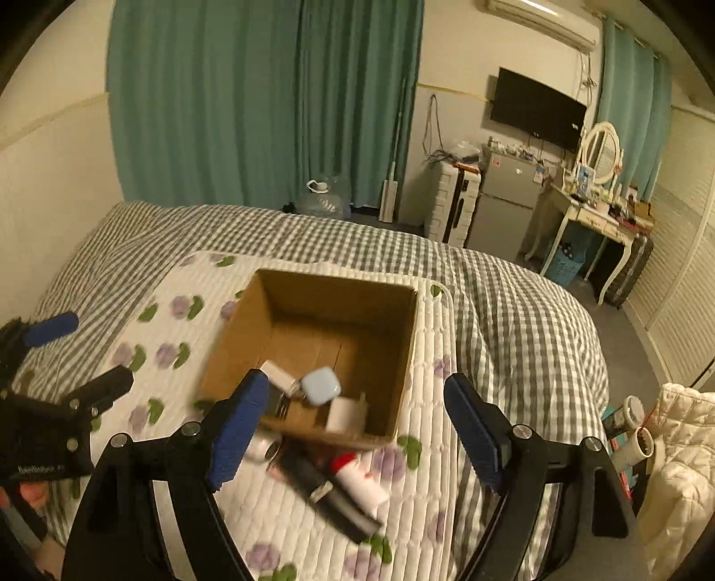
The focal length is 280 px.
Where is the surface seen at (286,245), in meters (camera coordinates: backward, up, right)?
(-0.569, 0.116, -0.151)

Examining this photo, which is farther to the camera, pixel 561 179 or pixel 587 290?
pixel 587 290

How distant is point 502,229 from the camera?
166.5 centimetres

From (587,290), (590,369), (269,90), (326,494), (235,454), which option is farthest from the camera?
(587,290)

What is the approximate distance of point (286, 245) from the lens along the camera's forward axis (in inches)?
22.41

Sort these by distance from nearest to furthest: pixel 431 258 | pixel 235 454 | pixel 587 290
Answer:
pixel 235 454 < pixel 431 258 < pixel 587 290

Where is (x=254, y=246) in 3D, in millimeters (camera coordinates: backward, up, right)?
(-556, 114, -221)

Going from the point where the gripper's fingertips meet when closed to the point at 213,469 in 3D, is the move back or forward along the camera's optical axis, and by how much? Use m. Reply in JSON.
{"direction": "back", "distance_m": 0.068}

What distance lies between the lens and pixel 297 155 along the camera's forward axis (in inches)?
80.24

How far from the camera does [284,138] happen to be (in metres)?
1.815

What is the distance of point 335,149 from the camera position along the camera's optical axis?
2005 millimetres

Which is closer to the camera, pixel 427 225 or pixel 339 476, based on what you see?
pixel 339 476

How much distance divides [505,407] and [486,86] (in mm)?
2084

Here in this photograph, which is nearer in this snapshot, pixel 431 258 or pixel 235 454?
pixel 235 454

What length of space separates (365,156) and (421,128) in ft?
1.654

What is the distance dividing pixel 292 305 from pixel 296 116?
2081 mm

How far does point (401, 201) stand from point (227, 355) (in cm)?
210.5

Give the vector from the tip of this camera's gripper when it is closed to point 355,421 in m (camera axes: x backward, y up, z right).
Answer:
(-0.188, -0.113, -0.004)

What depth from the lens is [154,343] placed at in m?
0.364

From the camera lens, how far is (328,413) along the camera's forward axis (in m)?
0.349

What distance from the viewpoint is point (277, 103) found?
154.0cm

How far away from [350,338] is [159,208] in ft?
2.659

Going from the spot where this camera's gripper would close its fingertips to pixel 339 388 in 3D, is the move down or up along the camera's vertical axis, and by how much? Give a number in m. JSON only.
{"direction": "down", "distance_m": 0.080}

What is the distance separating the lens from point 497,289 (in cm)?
46.0

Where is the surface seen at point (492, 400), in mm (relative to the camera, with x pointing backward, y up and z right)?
(-312, -131, 177)

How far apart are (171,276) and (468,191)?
164.4 centimetres

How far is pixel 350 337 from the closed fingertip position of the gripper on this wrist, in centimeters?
28.6
